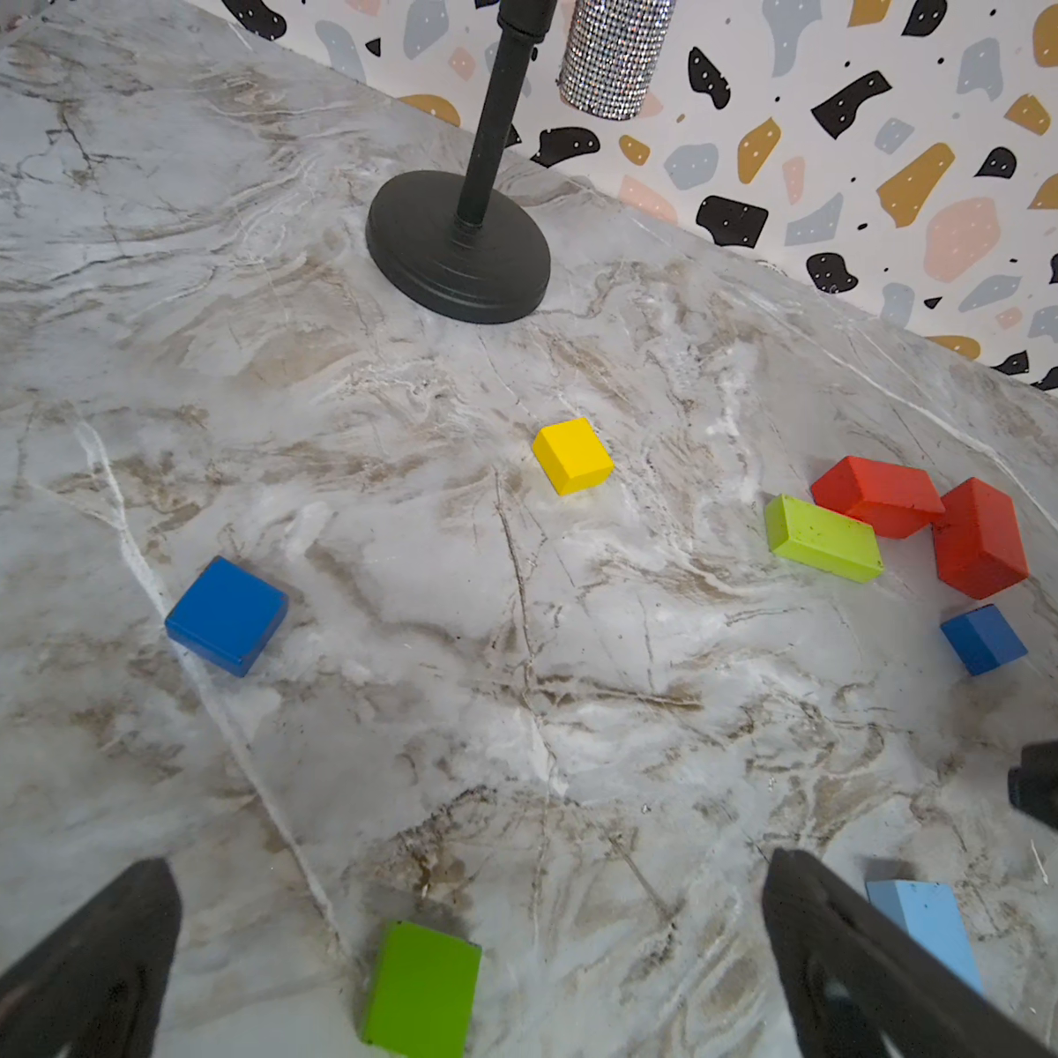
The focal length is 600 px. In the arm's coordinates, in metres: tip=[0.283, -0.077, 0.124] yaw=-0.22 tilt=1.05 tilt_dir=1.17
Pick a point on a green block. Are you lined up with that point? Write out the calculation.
Green block: at (422, 990)
Where the gripper would land if lowered straight down: (360, 931)
Gap right in the image ≈ 0.018 m
Gap up in the image ≈ -0.015 m
Image right, in the arm's axes = (cos(yaw), sin(yaw)) = (cos(-0.22), sin(-0.22)) = (0.976, -0.218)
Image up, in the arm's axes = (-sin(yaw), cos(yaw)) = (0.218, 0.976)
Move = gap right · image right + gap up · image up = 0.018 · (0.976, -0.218) + (-0.015) · (0.218, 0.976) = (0.014, -0.019) m
New position = tip + move = (0.283, -0.077) + (0.014, -0.019) = (0.297, -0.096) m
Distance to move = √(0.014² + (-0.019)²) = 0.024 m
Lined up (within 0.02 m)? 0.024 ≥ 0.02, so no
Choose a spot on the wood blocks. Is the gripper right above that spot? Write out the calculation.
Wood blocks: at (572, 455)
Where the gripper would land if lowered straight down: (360, 931)
Gap right in the image ≈ 0.085 m
Gap up in the image ≈ 0.189 m
Image right, in the arm's axes = (cos(yaw), sin(yaw)) = (cos(-0.22), sin(-0.22)) = (0.976, -0.218)
Image up, in the arm's axes = (-sin(yaw), cos(yaw)) = (0.218, 0.976)
Move = gap right · image right + gap up · image up = 0.085 · (0.976, -0.218) + 0.189 · (0.218, 0.976) = (0.124, 0.166) m
New position = tip + move = (0.283, -0.077) + (0.124, 0.166) = (0.407, 0.089) m
Distance to move = √(0.124² + 0.166²) = 0.207 m
Lined up (within 0.02 m)? 0.207 ≥ 0.02, so no
